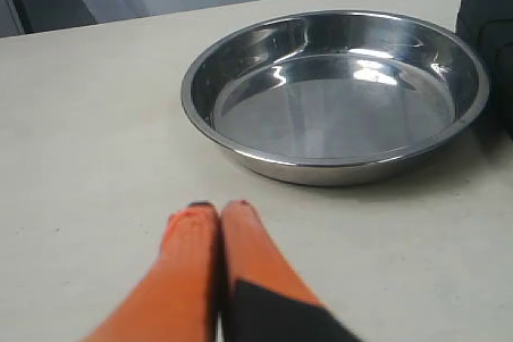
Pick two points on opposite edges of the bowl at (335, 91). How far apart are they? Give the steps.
Physical span: about 21.9 cm
Edge pixels: (182, 98), (487, 98)
Apparent span = 487 - 182 = 305 px
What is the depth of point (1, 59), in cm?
65.9
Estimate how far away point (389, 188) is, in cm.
38.4
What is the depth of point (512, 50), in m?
0.405
